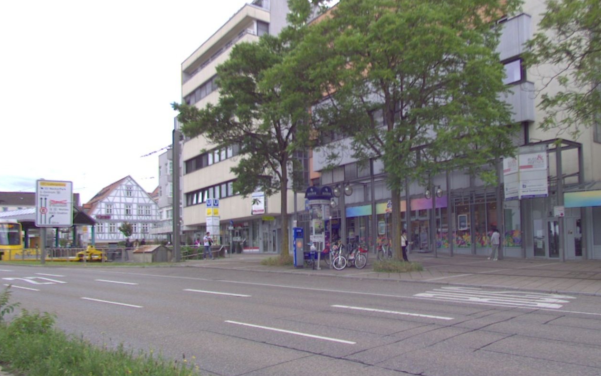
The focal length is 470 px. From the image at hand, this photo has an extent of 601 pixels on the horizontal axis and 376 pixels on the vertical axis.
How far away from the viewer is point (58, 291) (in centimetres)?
1456

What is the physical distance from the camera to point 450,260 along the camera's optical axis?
25097 mm

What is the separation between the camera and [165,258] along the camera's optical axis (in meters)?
30.2

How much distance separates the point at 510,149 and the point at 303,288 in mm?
11277

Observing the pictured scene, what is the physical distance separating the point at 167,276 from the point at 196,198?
34724 mm

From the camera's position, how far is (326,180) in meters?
42.4

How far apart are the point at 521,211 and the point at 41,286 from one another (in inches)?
908

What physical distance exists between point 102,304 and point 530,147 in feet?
66.1

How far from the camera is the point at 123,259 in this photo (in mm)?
29424

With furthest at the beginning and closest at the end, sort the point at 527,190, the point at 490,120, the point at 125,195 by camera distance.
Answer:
the point at 125,195 → the point at 527,190 → the point at 490,120

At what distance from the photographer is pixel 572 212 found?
23.7m

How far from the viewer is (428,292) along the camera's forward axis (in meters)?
13.8

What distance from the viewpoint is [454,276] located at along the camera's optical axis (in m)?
16.9

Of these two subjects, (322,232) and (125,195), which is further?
(125,195)

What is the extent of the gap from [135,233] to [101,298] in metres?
67.1

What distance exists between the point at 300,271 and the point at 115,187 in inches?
2432

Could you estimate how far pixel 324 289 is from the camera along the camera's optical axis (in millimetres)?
15343

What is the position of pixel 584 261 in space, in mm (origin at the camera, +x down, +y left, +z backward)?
(3345, -13352, -21191)

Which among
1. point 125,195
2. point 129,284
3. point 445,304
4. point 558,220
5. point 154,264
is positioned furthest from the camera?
point 125,195

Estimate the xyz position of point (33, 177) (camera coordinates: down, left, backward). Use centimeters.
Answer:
(-62, 1722, -3227)

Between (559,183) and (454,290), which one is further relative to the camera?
(559,183)

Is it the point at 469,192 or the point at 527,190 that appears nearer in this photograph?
the point at 527,190

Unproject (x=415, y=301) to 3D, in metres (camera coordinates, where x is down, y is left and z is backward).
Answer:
(2.81, -2.96, -11.82)
